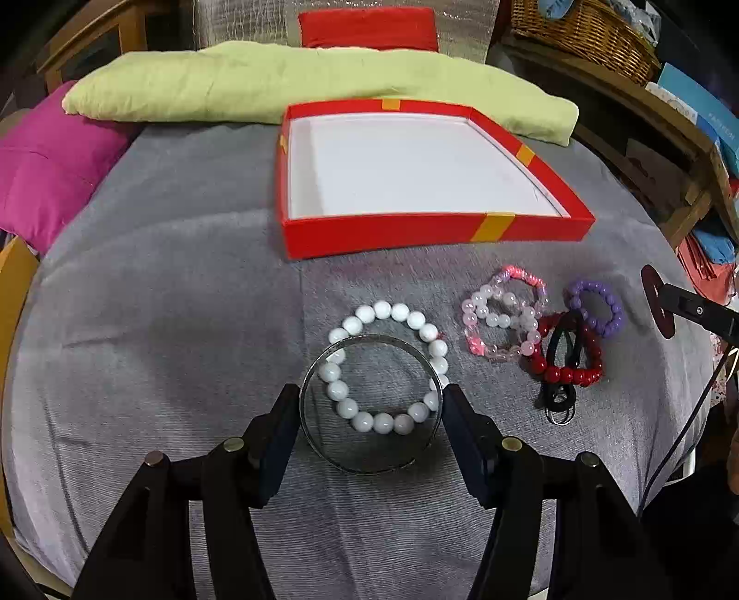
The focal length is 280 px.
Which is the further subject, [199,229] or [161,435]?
[199,229]

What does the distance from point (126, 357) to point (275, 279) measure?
0.362ft

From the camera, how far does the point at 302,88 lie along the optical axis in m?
0.269

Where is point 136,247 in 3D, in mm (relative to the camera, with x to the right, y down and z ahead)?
(-195, -58, 173)

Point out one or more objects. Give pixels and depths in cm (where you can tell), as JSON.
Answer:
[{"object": "grey-clothed table", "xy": [161, 323], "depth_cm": 14.0}, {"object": "folded green quilt", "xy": [276, 87], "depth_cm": 25.8}, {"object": "wicker basket", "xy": [587, 33]}]

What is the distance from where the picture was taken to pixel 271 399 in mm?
125

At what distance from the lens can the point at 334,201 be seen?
19.8 cm

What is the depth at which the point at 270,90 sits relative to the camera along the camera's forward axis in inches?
10.12

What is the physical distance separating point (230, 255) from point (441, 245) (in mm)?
143

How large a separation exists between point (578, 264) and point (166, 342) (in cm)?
30.7

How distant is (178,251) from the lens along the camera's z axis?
0.563ft

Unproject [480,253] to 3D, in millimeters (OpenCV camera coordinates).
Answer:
(78, -44, 184)

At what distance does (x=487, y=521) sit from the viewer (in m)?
0.101

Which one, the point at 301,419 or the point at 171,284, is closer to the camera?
the point at 301,419

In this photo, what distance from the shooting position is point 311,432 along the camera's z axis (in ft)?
0.393

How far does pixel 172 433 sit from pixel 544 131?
24.27 inches

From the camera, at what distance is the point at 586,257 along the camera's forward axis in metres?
0.200
